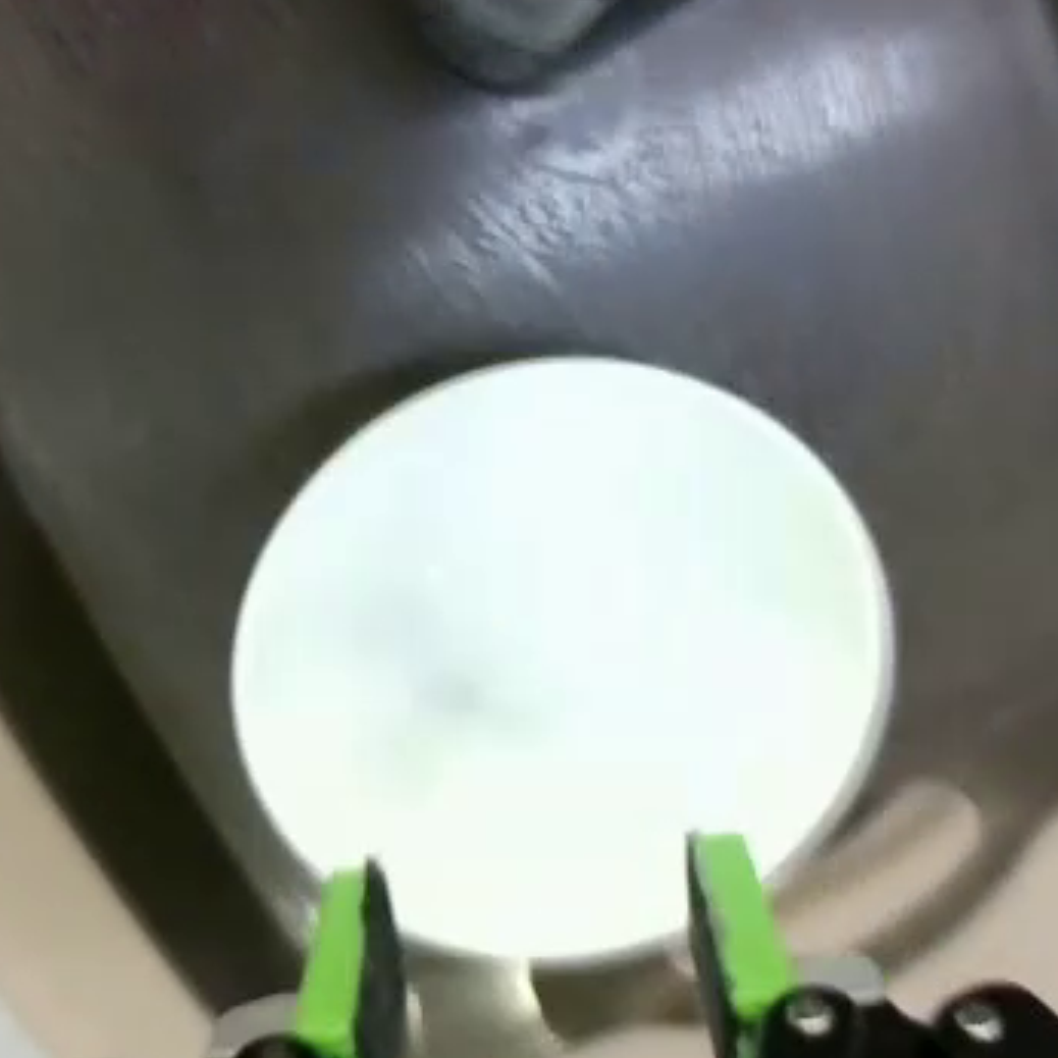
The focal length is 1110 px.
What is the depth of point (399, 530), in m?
0.174
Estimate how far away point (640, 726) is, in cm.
18.6
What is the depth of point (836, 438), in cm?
23.3
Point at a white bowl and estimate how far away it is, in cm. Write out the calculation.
Location: (564, 628)
Edges: (277, 822), (841, 490)
Size in pixels = sqrt((841 - 277)^2 + (822 - 490)^2) = 654 px
Actual size ≈ 11.0 cm
Depth = focal length * actual size / size in pixels = 1110 * 11.0 / 654 = 18.7 cm
